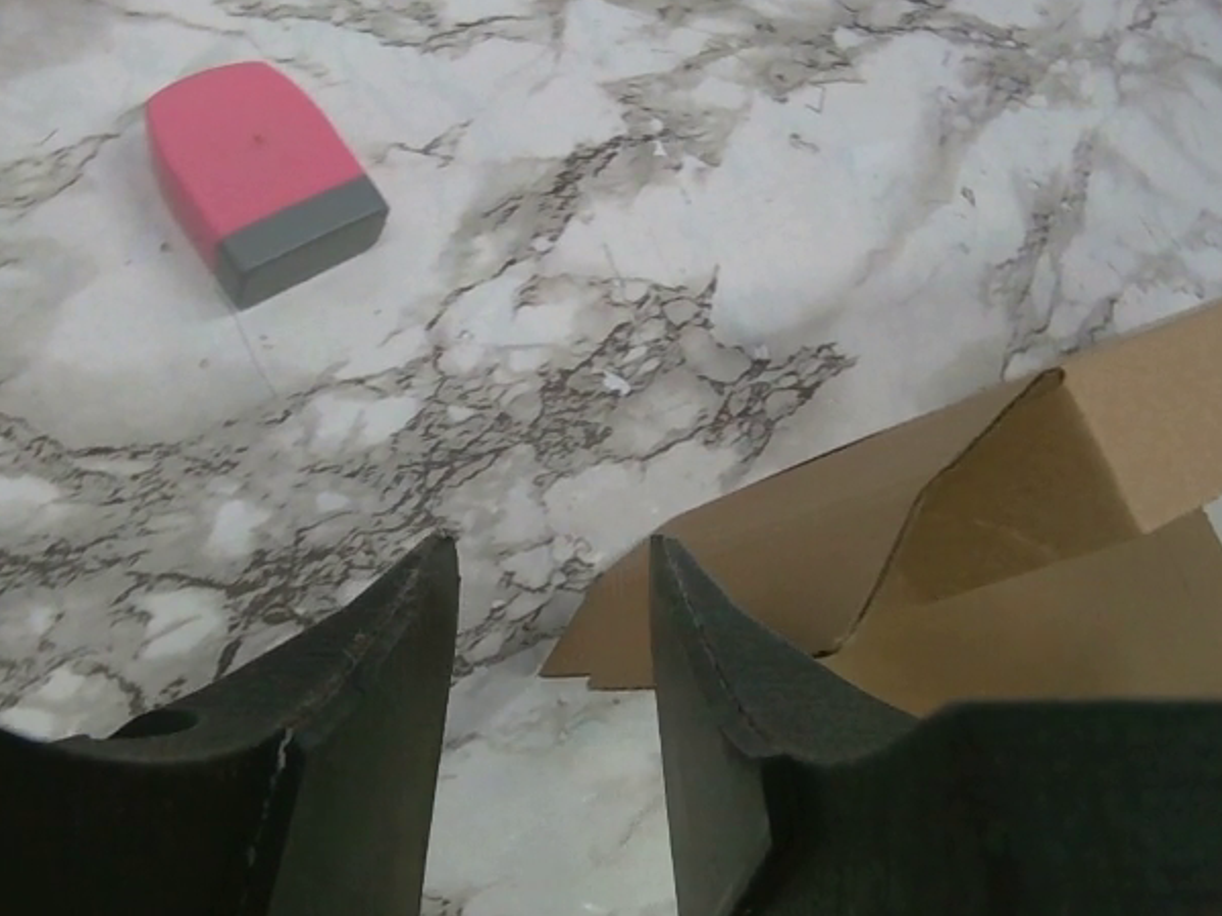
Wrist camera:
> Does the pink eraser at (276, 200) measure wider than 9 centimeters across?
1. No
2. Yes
1.
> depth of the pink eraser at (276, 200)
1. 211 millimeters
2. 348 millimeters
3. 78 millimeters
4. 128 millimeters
1.
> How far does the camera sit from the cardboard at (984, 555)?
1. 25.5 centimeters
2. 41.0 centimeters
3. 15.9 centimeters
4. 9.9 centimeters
3.
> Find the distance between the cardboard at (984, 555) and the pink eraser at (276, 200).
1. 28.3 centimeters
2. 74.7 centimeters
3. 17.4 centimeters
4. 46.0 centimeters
3.
